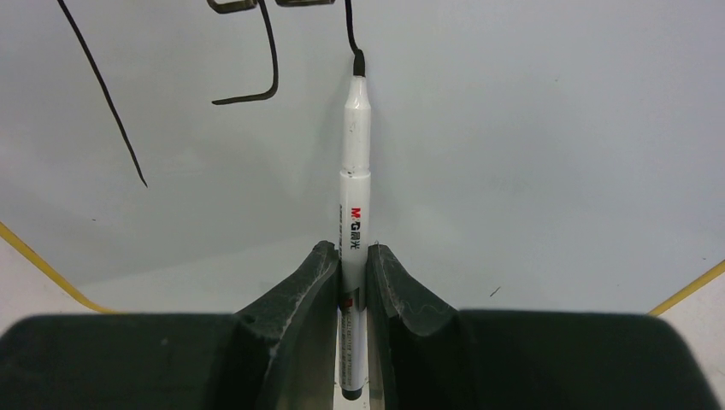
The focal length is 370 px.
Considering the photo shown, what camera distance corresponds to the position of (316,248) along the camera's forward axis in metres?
0.130

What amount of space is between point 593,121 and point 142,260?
0.679ft

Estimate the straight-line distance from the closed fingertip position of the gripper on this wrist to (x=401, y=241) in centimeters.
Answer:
3.0

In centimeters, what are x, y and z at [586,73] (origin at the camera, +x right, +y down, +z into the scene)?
(6.7, -3.9, 10.8)

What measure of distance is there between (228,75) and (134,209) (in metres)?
0.085

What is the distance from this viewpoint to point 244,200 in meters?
0.153

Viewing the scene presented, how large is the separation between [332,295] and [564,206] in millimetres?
106

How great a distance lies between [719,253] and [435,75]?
17.1 cm

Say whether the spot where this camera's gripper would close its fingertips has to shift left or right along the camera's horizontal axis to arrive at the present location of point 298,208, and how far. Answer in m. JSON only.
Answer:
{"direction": "left", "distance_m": 0.023}

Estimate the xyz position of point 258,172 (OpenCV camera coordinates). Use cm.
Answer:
(-3.8, -1.2, 14.1)

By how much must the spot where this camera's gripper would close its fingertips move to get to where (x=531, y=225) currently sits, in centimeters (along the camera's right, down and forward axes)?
(7.7, -0.9, 1.1)

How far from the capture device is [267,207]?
0.156 metres

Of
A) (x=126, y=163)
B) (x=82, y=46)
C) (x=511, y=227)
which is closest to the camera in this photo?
(x=82, y=46)

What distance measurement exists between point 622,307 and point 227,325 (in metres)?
0.250

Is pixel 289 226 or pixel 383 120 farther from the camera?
pixel 289 226

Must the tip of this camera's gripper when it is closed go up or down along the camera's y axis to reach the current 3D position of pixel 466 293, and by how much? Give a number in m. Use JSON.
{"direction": "down", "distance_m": 0.031}

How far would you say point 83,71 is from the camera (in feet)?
0.366

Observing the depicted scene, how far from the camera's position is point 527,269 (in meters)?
0.184

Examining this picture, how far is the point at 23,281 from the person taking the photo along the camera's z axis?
0.790ft

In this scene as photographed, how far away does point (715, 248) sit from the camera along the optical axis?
6.67 inches

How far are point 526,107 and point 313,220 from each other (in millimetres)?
94

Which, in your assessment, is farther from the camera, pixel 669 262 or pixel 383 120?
pixel 669 262

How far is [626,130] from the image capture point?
4.82 inches

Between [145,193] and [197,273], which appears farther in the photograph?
[197,273]

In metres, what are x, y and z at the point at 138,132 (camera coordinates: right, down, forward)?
(-0.077, -0.025, 0.129)

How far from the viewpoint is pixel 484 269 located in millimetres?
185

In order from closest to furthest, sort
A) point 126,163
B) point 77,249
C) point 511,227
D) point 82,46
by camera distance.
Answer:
point 82,46, point 126,163, point 511,227, point 77,249
